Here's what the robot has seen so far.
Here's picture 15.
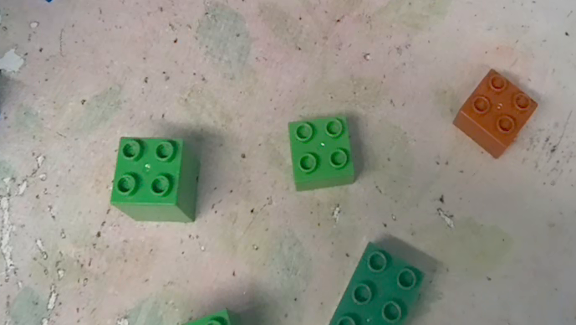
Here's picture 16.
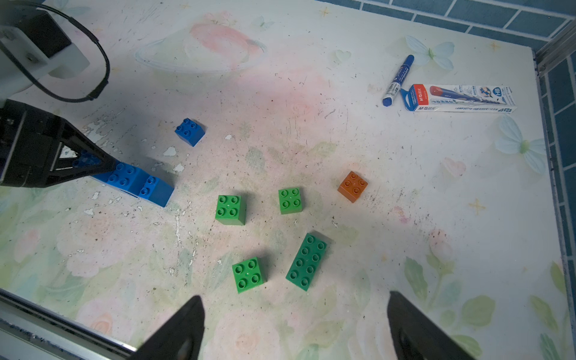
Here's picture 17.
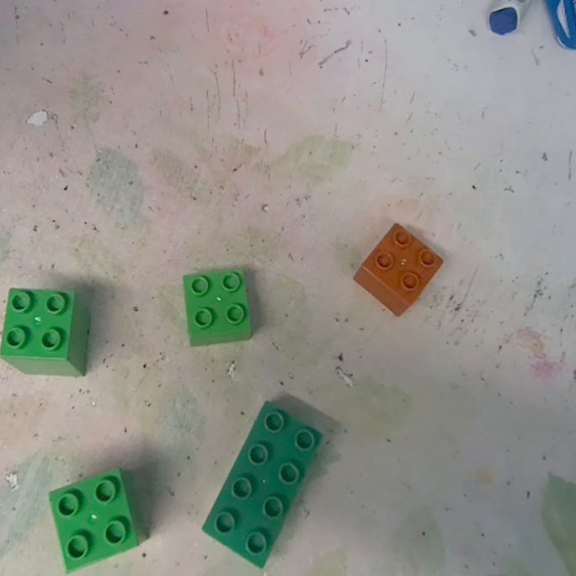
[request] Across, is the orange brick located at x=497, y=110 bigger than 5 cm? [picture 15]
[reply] no
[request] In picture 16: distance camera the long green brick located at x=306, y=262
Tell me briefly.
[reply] About 26.8 cm.
